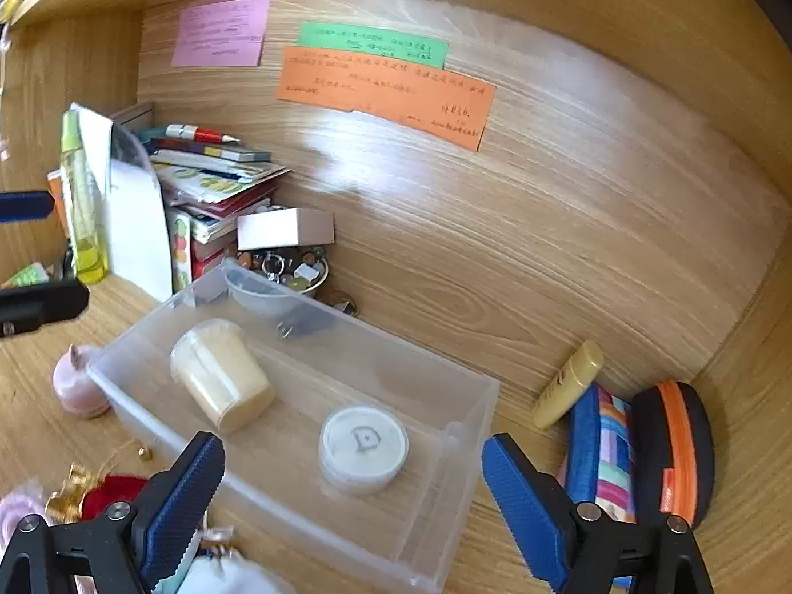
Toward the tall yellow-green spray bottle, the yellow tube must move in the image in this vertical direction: up.
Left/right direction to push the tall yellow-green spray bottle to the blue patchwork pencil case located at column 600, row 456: right.
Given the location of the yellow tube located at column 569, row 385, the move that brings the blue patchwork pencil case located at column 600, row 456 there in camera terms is 4 mm left, 55 mm up and 54 mm forward.
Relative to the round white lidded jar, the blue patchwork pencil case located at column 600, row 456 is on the right in the image.
